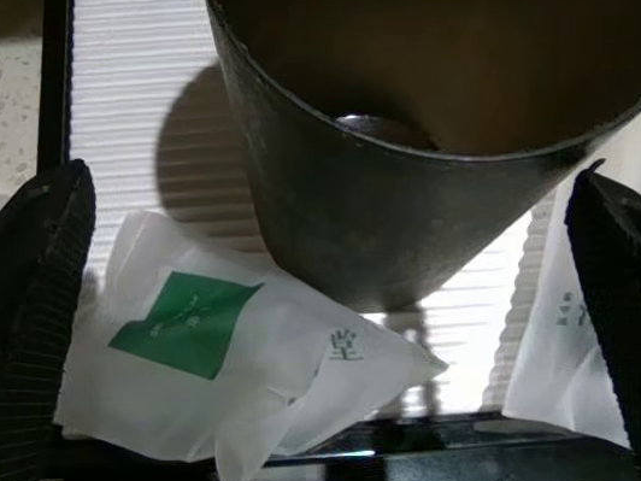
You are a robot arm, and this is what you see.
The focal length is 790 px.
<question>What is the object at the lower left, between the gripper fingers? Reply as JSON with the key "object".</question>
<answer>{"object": "white packet with a green patch"}</answer>
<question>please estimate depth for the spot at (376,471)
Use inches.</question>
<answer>8.3</answer>
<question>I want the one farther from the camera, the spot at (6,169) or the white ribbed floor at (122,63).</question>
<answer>spot at (6,169)</answer>
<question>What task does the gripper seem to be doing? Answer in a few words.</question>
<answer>handling a container and packets</answer>
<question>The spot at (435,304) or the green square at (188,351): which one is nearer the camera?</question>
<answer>green square at (188,351)</answer>
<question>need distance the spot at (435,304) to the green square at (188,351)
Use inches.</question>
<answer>3.0</answer>
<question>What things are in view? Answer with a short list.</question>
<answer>dark container, white packets, ribbed white surface, black gripper fingers</answer>
